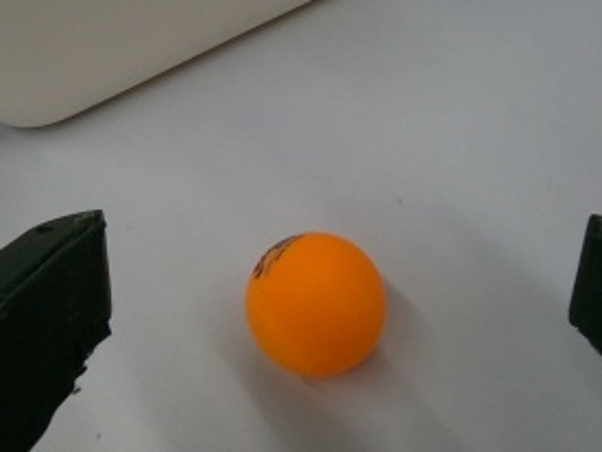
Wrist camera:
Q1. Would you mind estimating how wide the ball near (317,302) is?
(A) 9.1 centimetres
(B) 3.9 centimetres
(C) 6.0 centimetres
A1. B

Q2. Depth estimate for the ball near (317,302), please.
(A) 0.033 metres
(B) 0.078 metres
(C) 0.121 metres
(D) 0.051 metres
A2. C

